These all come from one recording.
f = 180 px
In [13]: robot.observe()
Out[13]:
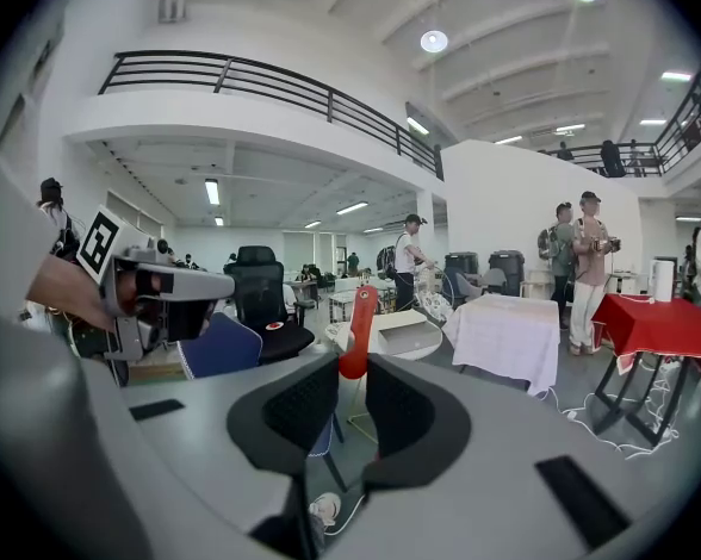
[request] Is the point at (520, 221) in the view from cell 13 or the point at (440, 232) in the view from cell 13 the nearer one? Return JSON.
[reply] {"value": "point at (520, 221) in the view from cell 13"}
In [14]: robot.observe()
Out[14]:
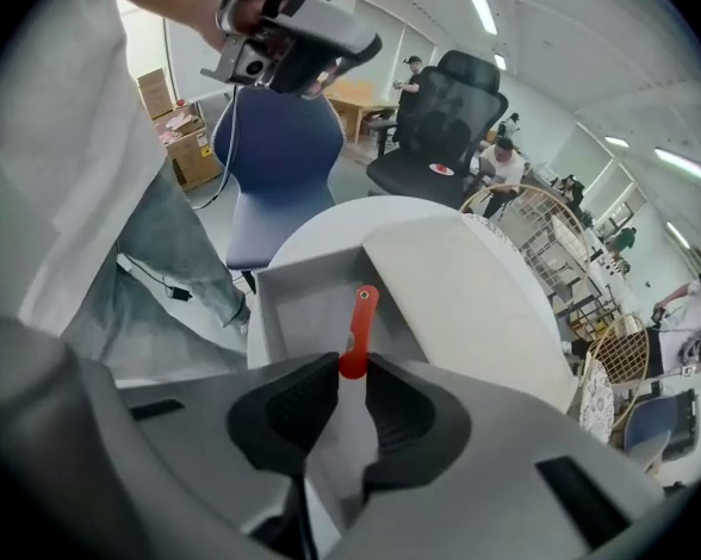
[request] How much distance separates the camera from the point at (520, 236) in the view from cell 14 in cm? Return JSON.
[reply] {"value_cm": 185}
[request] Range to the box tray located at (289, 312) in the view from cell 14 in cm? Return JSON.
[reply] {"value_cm": 19}
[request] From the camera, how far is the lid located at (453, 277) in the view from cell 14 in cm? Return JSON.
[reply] {"value_cm": 15}
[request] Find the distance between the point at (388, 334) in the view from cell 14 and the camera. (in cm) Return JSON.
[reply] {"value_cm": 19}
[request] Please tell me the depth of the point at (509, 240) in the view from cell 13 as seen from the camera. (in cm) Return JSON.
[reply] {"value_cm": 265}
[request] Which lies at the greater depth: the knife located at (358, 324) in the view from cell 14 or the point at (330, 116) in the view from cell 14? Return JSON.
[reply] {"value": "point at (330, 116) in the view from cell 14"}
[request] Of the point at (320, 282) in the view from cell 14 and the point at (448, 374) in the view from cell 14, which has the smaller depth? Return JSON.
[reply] {"value": "point at (448, 374) in the view from cell 14"}
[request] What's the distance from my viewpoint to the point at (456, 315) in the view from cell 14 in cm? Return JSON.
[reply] {"value_cm": 14}
